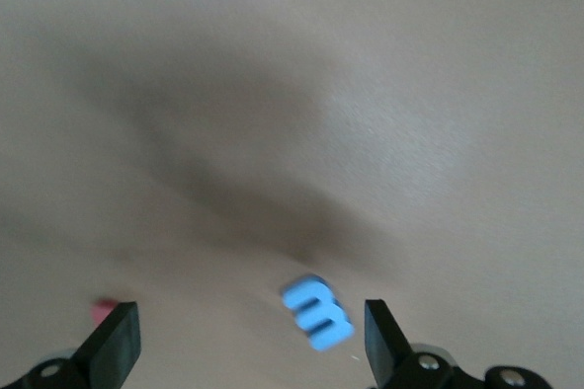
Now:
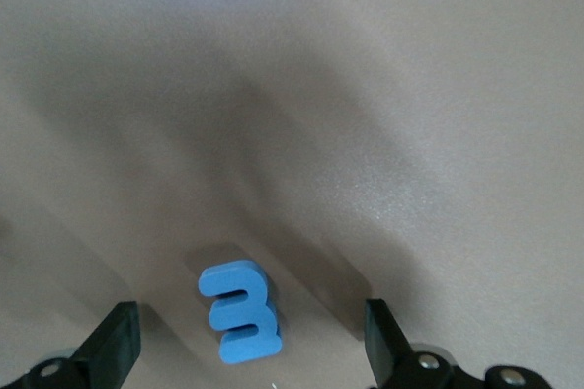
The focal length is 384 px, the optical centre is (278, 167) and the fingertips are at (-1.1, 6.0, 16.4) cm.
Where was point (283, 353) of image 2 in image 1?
[356, 334]
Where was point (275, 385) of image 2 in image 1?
[357, 357]
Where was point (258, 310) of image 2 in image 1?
[330, 309]
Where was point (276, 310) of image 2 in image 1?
[343, 305]
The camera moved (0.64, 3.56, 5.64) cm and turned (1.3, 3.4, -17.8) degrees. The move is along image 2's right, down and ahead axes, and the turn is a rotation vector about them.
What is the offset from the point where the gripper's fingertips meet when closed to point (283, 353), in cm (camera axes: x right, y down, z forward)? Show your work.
In image 1: (356, 334)
Lens distortion: too large to triangulate
Depth ≈ 14.7 cm
Right of the camera = (x − centre x) × depth ÷ focal length = (283 − 278) × 14.7 ÷ 384 = 0.2 cm
Down from the camera = (y − centre y) × depth ÷ focal length = (353 − 167) × 14.7 ÷ 384 = 7.1 cm
Offset = (right, down, depth) − fingertips = (0.2, 7.1, 14.7) − (-1.1, 6.0, 16.4) = (1.3, 1.1, -1.7) cm
If I closed now, would that point be between the fingertips? maybe
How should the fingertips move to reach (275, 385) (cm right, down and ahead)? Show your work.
In image 1: (357, 357)
Lens distortion: too large to triangulate
Depth ≈ 14.8 cm
Right of the camera = (x − centre x) × depth ÷ focal length = (275 − 278) × 14.8 ÷ 384 = -0.1 cm
Down from the camera = (y − centre y) × depth ÷ focal length = (385 − 167) × 14.8 ÷ 384 = 8.4 cm
Offset = (right, down, depth) − fingertips = (-0.1, 8.4, 14.8) − (-1.1, 6.0, 16.4) = (1.0, 2.4, -1.6) cm
If I closed now, would that point be between the fingertips? no
